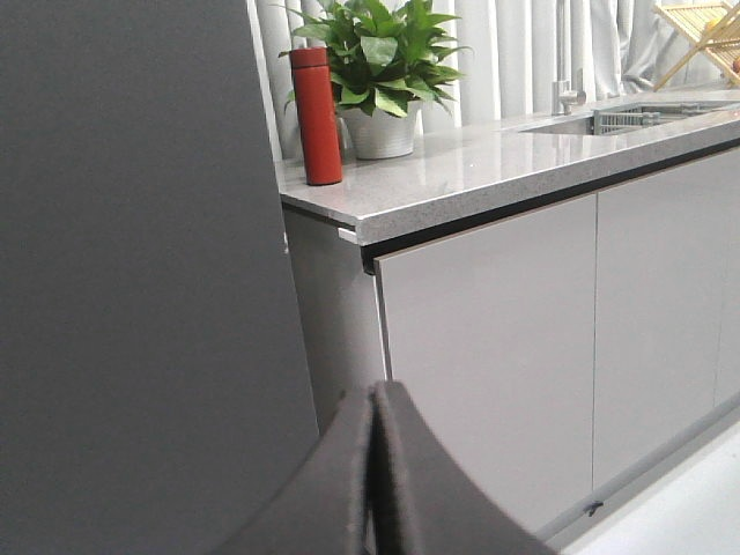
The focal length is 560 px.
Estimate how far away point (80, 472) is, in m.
0.567
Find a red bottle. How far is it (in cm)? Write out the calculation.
Position in the image: (317, 117)
Edge pixels: (307, 48), (326, 184)
Apparent size = sqrt((326 - 307)**2 + (184 - 48)**2) = 137 px
Actual size ~ 23.2 cm
Distance from the camera = focal length * actual size / apparent size = 560 * 23.2 / 137 = 94.8 cm
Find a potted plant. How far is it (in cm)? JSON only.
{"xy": [376, 69], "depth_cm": 109.3}
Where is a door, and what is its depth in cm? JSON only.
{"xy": [126, 289], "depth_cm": 56.3}
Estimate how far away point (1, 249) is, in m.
0.494
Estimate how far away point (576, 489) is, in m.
1.280
